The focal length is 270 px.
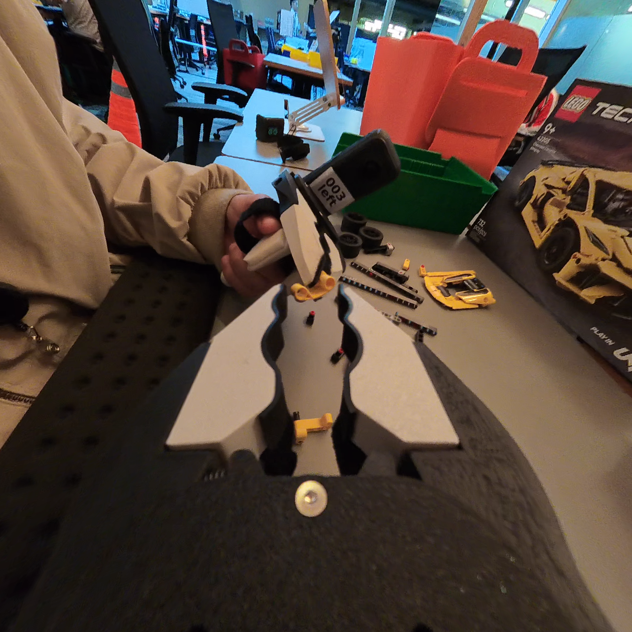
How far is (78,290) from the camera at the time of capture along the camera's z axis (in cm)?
23.2

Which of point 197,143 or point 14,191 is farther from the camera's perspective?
point 197,143

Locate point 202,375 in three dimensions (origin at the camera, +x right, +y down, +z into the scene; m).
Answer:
(-0.035, 0.018, 0.081)

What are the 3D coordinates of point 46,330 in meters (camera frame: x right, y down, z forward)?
(-0.224, 0.012, 0.221)

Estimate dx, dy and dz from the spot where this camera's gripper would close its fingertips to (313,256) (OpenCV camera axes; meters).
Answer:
(0.000, -0.020, 0.005)

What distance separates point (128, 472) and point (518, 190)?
2.036 feet

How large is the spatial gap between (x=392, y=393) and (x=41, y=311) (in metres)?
0.283

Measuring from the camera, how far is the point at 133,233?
0.286 metres

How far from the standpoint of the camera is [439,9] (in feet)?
15.817

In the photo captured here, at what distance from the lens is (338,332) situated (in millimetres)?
306

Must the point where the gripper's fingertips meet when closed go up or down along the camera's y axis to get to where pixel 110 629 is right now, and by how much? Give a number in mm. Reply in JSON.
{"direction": "down", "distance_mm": 58}

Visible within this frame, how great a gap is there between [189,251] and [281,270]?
0.122 m

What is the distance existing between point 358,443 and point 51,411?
21.6 cm

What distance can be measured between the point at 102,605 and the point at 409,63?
2.930ft

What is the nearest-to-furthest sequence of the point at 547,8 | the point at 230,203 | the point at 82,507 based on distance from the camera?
the point at 82,507 → the point at 230,203 → the point at 547,8

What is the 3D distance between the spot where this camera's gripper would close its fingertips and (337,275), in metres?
0.040

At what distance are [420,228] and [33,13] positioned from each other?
0.562 m

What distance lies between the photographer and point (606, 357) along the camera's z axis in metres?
0.358

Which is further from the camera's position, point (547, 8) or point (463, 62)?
point (547, 8)

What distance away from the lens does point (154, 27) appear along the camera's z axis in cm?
301.3

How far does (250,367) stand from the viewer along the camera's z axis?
0.275ft

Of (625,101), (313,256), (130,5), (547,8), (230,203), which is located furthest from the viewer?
(547,8)

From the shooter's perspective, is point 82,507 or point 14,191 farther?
point 14,191

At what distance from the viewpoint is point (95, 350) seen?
212 mm

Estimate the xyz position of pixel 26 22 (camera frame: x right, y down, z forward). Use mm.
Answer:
(-203, -205, 186)

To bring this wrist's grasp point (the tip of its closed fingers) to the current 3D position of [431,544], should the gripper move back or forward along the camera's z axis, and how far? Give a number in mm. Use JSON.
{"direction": "back", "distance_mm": 108}

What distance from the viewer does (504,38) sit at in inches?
20.86
